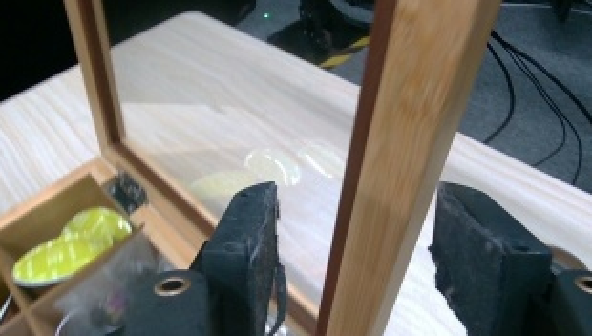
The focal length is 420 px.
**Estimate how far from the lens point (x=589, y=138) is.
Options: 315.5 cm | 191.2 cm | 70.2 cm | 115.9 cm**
115.9 cm

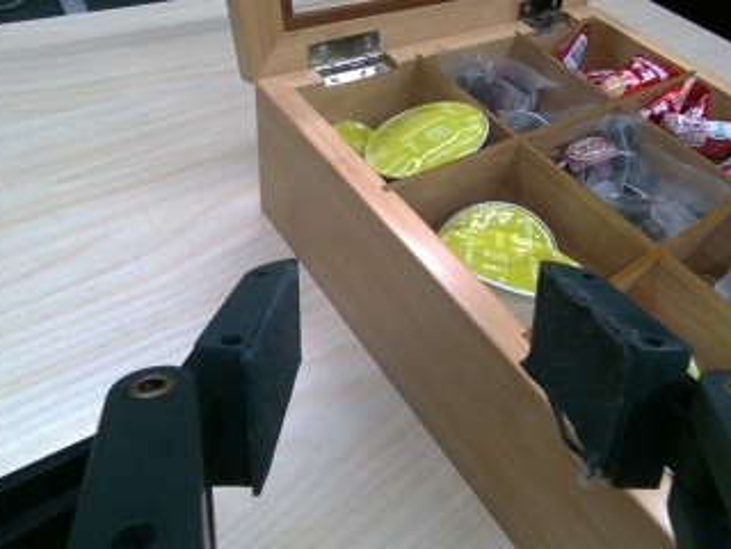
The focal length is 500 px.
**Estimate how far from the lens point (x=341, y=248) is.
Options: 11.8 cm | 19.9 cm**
19.9 cm

